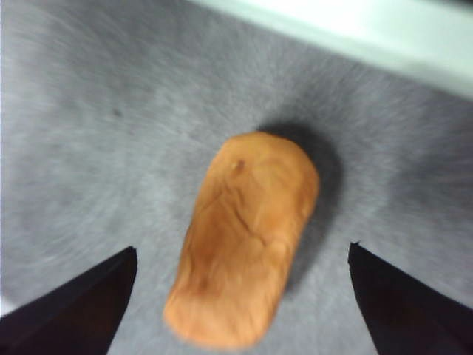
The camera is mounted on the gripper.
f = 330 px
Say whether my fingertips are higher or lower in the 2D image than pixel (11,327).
Higher.

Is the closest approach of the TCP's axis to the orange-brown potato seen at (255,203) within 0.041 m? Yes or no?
Yes.

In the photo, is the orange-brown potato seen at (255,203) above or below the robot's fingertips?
Above.

